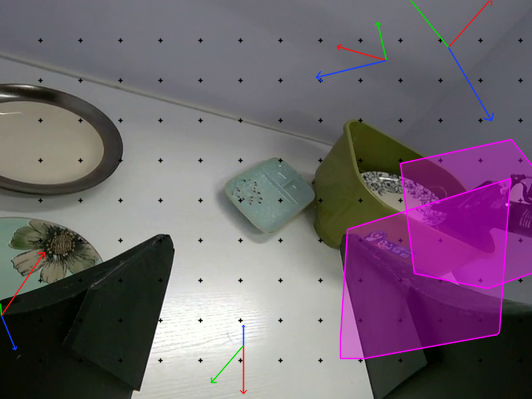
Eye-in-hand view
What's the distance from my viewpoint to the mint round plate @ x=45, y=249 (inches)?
About 15.6 inches
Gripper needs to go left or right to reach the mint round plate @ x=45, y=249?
Left
